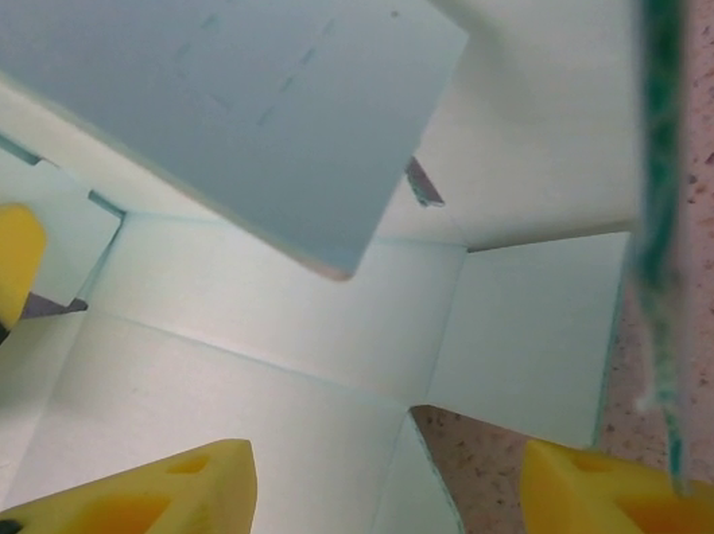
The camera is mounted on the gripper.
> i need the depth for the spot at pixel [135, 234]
0.209m
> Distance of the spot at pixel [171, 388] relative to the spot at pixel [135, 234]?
0.067m
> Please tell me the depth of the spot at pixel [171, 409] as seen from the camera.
0.173m
